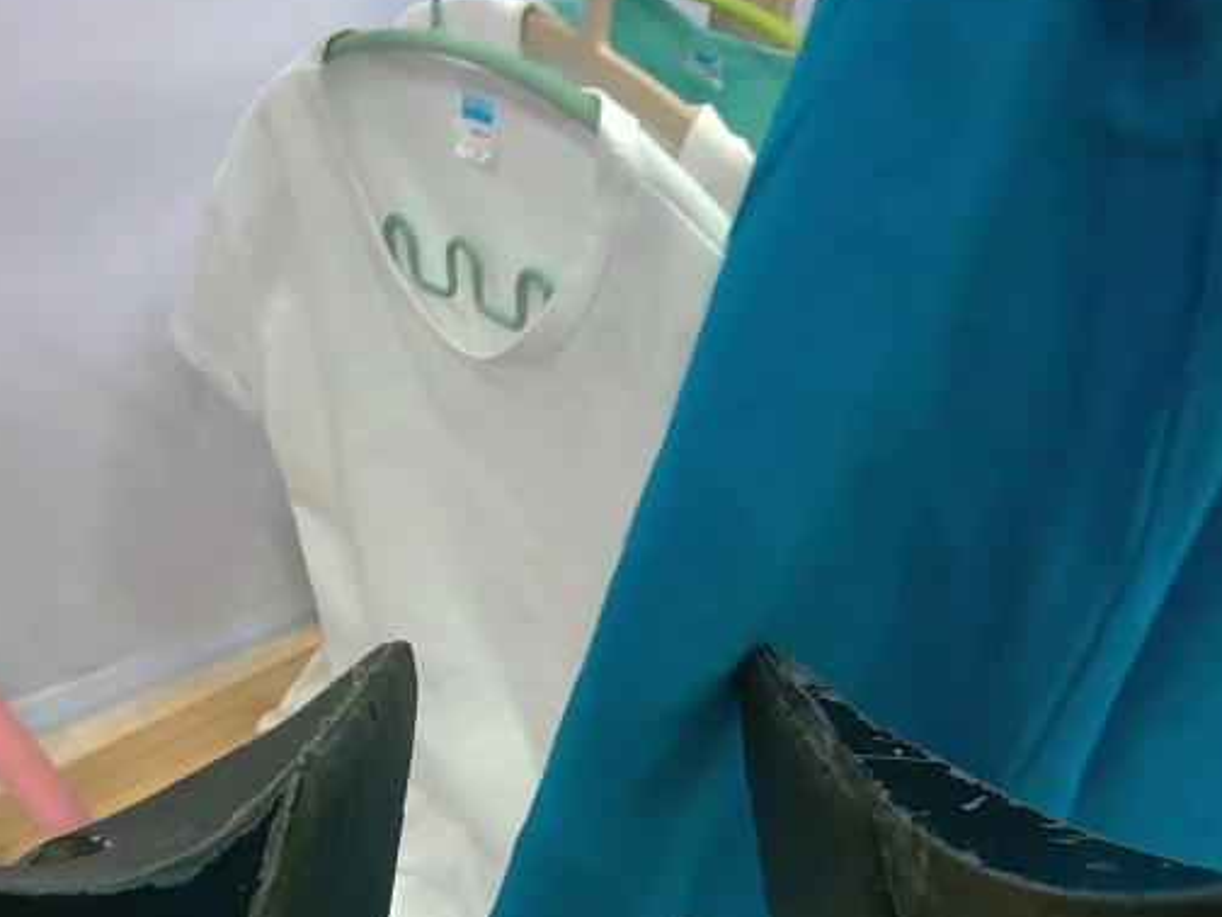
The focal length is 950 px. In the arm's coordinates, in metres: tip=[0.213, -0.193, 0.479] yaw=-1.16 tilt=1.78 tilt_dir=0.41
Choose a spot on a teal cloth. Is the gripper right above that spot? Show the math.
Teal cloth: pixel (1000, 401)
Going straight down, the gripper lands at: (581, 693)
Error right in the picture ≈ 0.064 m
Error up in the picture ≈ 0.021 m
Picture right, in the arm's axes = (cos(yaw), sin(yaw)) = (cos(-1.16), sin(-1.16)) = (0.399, -0.917)
Picture up, in the arm's axes = (-sin(yaw), cos(yaw)) = (0.917, 0.399)
Move = error right · picture right + error up · picture up = 0.064 · (0.399, -0.917) + 0.021 · (0.917, 0.399) = (0.045, -0.050) m
Goal = tip + move = (0.213, -0.193) + (0.045, -0.050) = (0.258, -0.243) m
Length of the move = √(0.045² + (-0.050)²) = 0.067 m
Lined up (within 0.02 m)? 0.067 ≥ 0.02, so no
